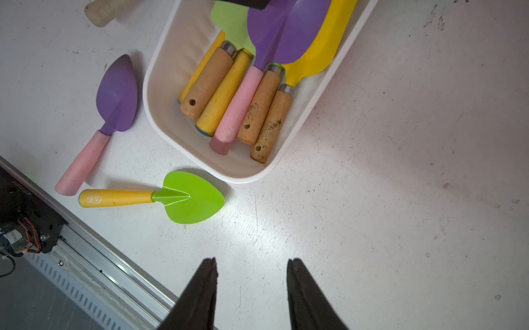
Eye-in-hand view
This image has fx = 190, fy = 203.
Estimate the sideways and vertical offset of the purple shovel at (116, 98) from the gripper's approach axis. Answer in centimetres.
left 20.5 centimeters / up 4.9 centimeters

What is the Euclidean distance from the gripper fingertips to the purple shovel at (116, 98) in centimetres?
30.3 centimeters

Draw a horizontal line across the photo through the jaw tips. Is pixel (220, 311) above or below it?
below

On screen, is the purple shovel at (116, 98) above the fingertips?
yes

